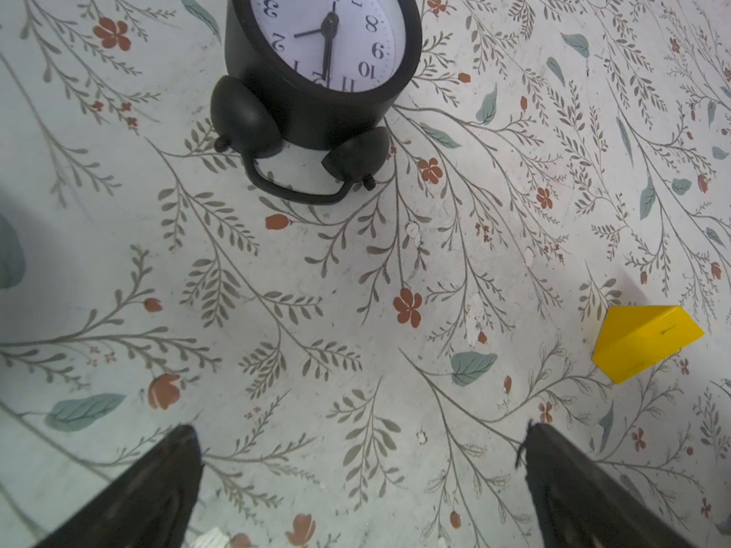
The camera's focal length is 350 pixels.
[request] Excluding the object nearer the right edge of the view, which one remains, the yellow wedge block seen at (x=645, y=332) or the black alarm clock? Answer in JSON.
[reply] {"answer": "the black alarm clock"}
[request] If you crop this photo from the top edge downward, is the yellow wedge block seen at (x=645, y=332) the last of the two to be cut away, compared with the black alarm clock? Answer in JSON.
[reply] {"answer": "yes"}
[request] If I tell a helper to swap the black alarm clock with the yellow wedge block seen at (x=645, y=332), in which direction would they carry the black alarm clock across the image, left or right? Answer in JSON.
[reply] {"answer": "right"}
